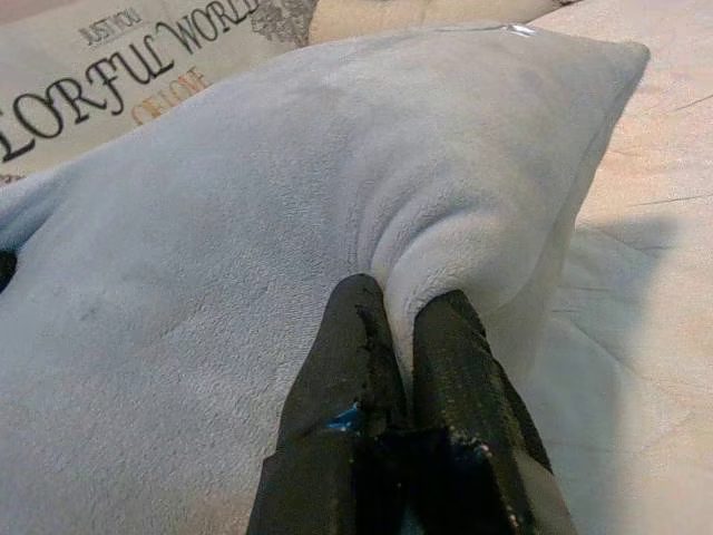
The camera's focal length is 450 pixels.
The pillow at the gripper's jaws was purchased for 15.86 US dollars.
**Which is nearer to the camera, would you say: the surface at [653, 388] or the spot located at [279, 201]?**
The spot located at [279, 201]

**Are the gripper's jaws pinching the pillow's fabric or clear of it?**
Pinching the fabric

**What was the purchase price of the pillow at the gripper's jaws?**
15.86 US dollars

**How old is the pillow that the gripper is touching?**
The age of the pillow cannot be determined from the photo.

**Calculate the distance from the surface at [695, 241] to the spot located at [279, 201].**
Roughly 33.3 centimeters

**Of the surface at [167, 394] and the surface at [140, 174], which sits deeper in the scene?**
The surface at [140, 174]

**Say the depth of the surface at [695, 241].**
Roughly 32.1 centimeters

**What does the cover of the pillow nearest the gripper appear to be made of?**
It appears to be made of a soft, plush fabric such as fleece.

